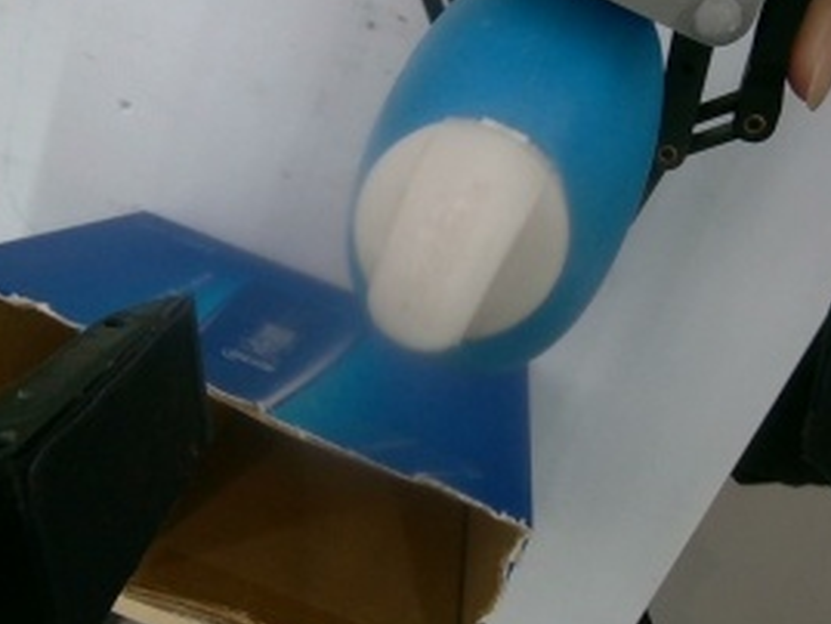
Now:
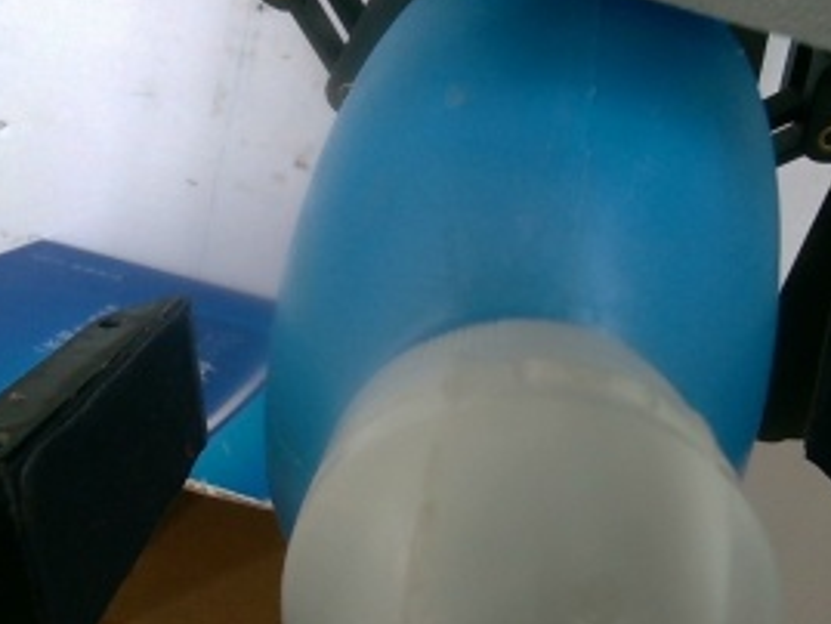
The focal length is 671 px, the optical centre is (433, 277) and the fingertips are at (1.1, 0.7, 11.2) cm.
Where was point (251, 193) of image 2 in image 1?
[337, 189]
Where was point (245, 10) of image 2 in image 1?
[358, 28]
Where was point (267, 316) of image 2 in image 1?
[343, 301]
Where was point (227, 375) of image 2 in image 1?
[309, 344]
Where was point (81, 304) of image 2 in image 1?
[181, 269]
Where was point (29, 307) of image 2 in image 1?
[138, 265]
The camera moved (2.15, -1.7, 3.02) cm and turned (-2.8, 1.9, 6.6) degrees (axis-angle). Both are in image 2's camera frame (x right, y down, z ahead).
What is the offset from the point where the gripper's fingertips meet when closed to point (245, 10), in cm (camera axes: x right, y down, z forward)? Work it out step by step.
Same point in image 1: (358, 28)
Lens distortion: small
With the camera's turn undone = (358, 28) rotated by (2.8, -1.9, -6.6) degrees = (303, 1)
Parallax in x = 303 - 245 = 58 px
Pixels from centre = 303 - 433 = -130 px
Depth = (focal length * move right - pixels from centre * move ahead) / parallax = (671 * 2.15 - (-130) * 3.02) / 58 = (1442.65 - (-392.6)) / 58 = 1835.25 / 58 = 31.6 cm
Right of the camera = (x - centre x) * depth / focal length = (245 - 433) * 31.6 / 671 = -8.9 cm
Down from the camera = (y - centre y) * depth / focal length = (10 - 277) * 31.6 / 671 = -12.6 cm
Offset = (right, down, depth) - fingertips = (-8.9, -12.6, 31.6) - (1.1, 0.7, 11.2) = (-10.0, -13.3, 20.4) cm
Is that point where the fingertips would close? no
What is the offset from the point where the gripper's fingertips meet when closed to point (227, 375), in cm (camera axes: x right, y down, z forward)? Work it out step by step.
Same point in image 1: (309, 344)
Lens distortion: small
With the camera's turn undone = (309, 344) rotated by (2.8, -1.9, -6.6) degrees = (293, 327)
Parallax in x = 293 - 227 = 66 px
Pixels from centre = 293 - 433 = -140 px
Depth = (focal length * move right - pixels from centre * move ahead) / parallax = (671 * 2.15 - (-140) * 3.02) / 66 = (1442.65 - (-422.8)) / 66 = 1865.45 / 66 = 28.3 cm
Right of the camera = (x - centre x) * depth / focal length = (227 - 433) * 28.3 / 671 = -8.7 cm
Down from the camera = (y - centre y) * depth / focal length = (375 - 277) * 28.3 / 671 = 4.1 cm
Offset = (right, down, depth) - fingertips = (-8.7, 4.1, 28.3) - (1.1, 0.7, 11.2) = (-9.8, 3.4, 17.1) cm
Is that point where the fingertips would close? no
